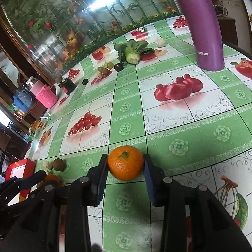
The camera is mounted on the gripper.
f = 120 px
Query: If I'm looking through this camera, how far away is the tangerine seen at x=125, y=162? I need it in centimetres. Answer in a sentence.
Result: The tangerine seen at x=125, y=162 is at a depth of 9.9 centimetres.
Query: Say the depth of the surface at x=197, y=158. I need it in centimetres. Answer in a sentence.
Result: The distance between the lens and the surface at x=197, y=158 is 10.6 centimetres.
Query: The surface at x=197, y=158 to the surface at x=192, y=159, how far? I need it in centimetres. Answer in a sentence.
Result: The surface at x=197, y=158 and the surface at x=192, y=159 sit about 0.5 centimetres from each other.
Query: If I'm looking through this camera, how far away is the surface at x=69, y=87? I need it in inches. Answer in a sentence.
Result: Relative to the camera, the surface at x=69, y=87 sits at a depth of 17.2 inches.
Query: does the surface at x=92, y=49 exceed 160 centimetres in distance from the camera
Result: No.
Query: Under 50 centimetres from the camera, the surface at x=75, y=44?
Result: No.
